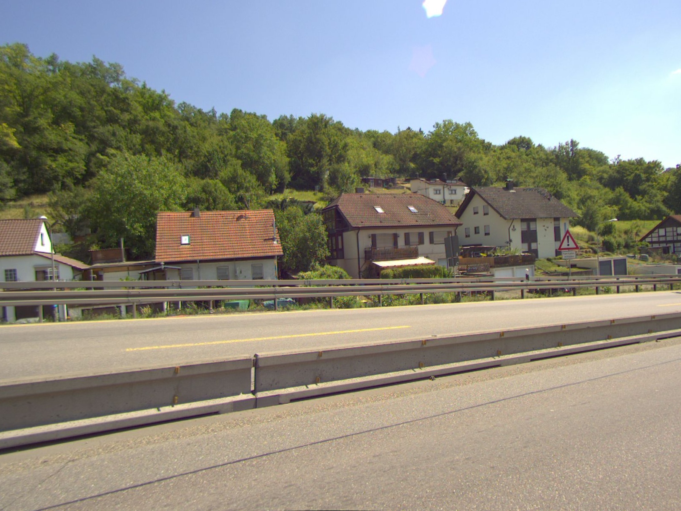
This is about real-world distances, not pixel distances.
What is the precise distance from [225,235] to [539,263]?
39.3 metres

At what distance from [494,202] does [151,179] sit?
143 feet

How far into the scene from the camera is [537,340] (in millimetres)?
6672

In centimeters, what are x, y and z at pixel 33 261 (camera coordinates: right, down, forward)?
(-2378, 45, 3216)

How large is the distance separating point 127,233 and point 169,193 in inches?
231

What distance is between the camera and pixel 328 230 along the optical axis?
42765 mm

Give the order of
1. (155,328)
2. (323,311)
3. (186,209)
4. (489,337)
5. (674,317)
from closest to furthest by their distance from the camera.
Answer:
(489,337)
(155,328)
(674,317)
(323,311)
(186,209)

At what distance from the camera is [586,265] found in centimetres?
5215

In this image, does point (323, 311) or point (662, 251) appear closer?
point (323, 311)

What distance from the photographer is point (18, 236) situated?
107 feet

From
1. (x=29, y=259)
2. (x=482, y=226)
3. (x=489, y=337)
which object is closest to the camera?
(x=489, y=337)

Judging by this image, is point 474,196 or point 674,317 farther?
point 474,196

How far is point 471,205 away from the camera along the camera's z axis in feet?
204

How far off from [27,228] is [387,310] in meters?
34.7

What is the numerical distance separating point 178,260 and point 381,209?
20110 mm

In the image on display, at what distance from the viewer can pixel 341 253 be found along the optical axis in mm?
42606

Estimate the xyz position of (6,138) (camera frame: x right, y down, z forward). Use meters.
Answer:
(-42.93, -14.42, 53.39)

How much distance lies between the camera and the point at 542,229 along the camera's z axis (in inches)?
2361

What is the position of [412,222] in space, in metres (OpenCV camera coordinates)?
(7.26, -3.23, 42.28)

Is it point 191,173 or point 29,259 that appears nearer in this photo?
point 29,259

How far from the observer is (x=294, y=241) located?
4082 centimetres

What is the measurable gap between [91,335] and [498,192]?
60.8 meters

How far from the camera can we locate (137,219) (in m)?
42.1
